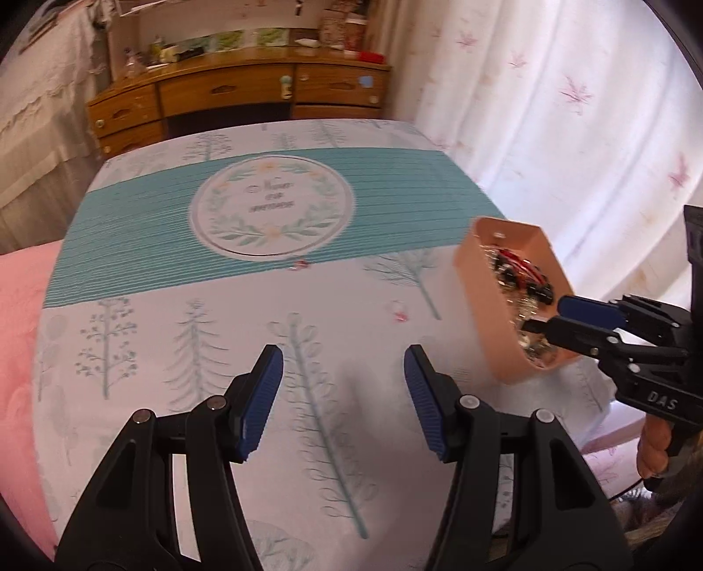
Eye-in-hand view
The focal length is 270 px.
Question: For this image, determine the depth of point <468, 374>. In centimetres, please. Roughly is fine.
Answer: 21 cm

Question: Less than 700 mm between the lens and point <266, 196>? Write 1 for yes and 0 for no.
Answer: 1

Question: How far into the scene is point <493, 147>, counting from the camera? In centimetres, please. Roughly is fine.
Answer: 49 cm

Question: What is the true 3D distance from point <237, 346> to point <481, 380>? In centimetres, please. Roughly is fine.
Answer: 22 cm

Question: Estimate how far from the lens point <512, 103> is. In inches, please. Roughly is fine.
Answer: 16 in

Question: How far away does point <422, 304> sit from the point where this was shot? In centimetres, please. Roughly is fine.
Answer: 25 cm

